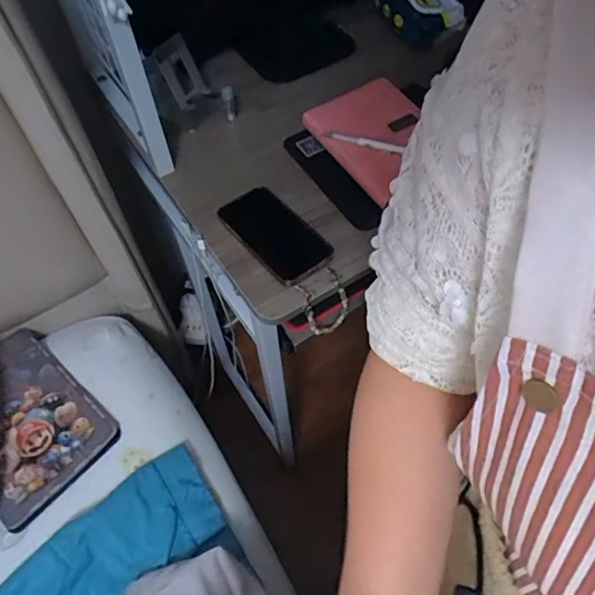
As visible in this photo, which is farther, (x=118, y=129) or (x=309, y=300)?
(x=118, y=129)

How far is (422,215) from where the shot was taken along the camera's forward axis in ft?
0.89

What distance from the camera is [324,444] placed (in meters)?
1.30

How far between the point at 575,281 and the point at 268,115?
68.3 cm

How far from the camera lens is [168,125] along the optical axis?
0.75 m

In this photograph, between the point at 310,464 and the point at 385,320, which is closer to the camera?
the point at 385,320

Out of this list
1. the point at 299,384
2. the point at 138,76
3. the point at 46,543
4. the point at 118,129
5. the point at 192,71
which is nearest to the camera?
the point at 138,76

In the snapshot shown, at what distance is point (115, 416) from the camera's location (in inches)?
31.45

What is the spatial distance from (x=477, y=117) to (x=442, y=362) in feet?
0.52

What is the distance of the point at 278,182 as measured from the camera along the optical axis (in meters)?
0.74

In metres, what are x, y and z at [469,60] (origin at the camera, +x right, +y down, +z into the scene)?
(0.072, -0.100, 0.224)

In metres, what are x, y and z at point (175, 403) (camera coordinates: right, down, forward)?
(-0.190, 0.165, 0.831)

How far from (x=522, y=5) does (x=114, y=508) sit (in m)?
0.72

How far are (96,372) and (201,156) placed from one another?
373mm

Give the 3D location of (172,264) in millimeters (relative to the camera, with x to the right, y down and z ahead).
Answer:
(-339, -89, 1448)

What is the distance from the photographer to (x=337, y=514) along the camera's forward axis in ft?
3.93

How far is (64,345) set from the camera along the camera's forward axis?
88.2 centimetres

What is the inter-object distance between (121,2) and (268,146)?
11.43 inches

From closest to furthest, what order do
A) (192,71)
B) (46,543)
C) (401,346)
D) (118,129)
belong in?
(401,346), (46,543), (192,71), (118,129)

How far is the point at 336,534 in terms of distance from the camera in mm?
1162

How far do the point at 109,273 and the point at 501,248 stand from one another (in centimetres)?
77.7

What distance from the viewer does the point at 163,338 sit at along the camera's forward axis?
104.9 centimetres

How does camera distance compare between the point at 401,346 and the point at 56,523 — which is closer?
the point at 401,346
